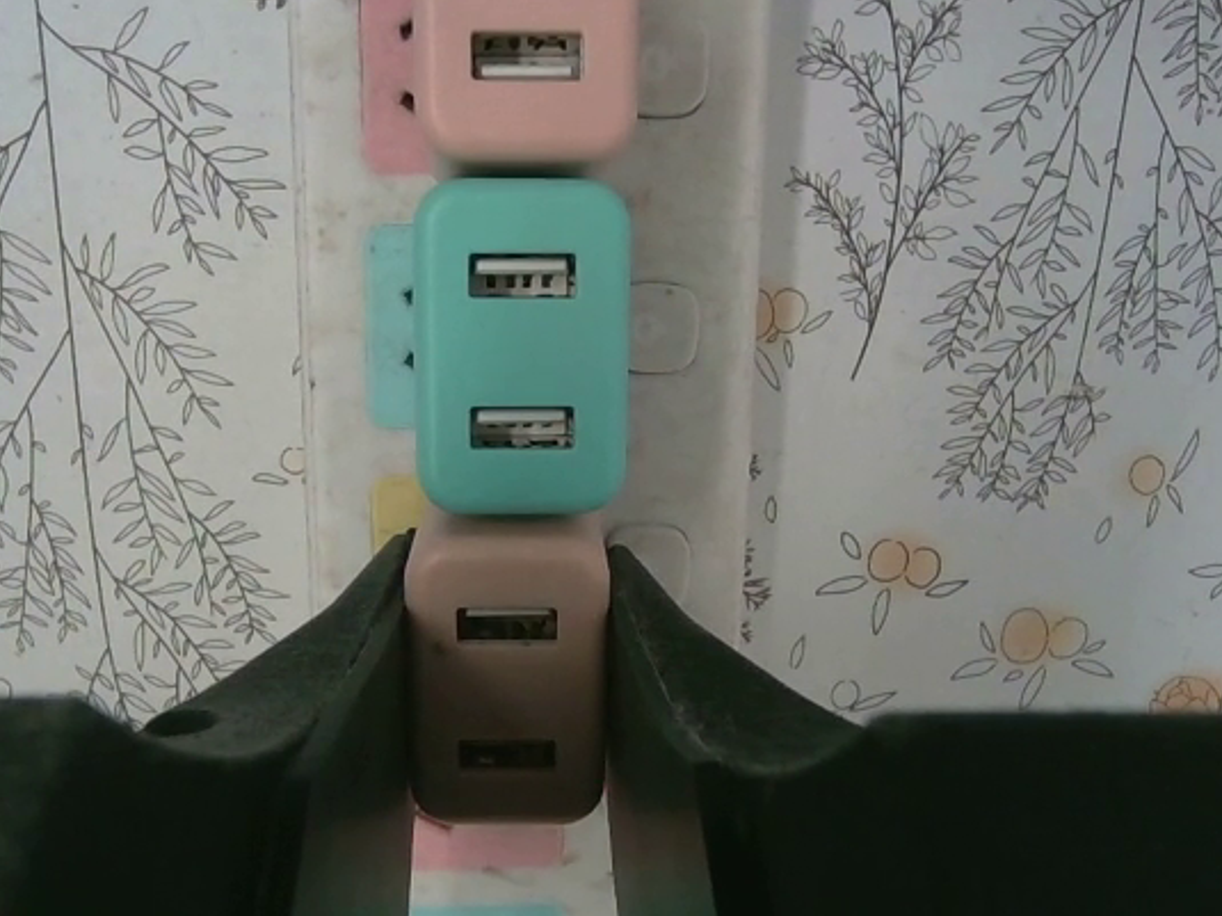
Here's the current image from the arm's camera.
Can you tell whether the teal USB plug is broader than 1.8 in?
=> no
Guess the length of the teal USB plug.
=> 1.6 in
Give the depth of the teal USB plug relative to the camera.
=> 4.1 in
